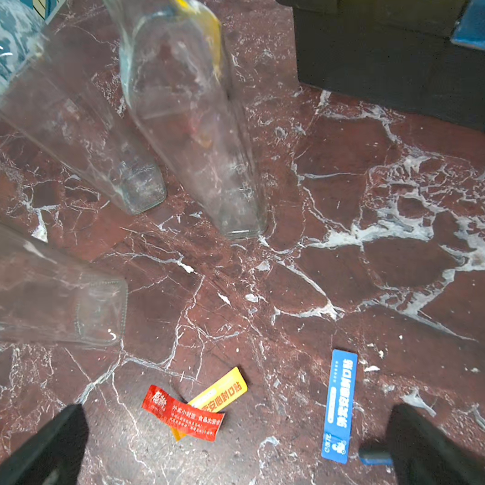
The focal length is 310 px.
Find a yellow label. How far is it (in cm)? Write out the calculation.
Position in the image: (231, 386)
Opposite edges: (201, 408), (242, 378)
Apparent size = sqrt((242 - 201)^2 + (408 - 378)^2) = 51 px
Actual size: about 4.7 cm
Depth = focal length * actual size / apparent size = 310 * 4.7 / 51 = 28.6 cm
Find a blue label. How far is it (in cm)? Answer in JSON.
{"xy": [344, 363], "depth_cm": 26.7}
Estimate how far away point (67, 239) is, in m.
0.371
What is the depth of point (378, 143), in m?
0.320
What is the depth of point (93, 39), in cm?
46.5
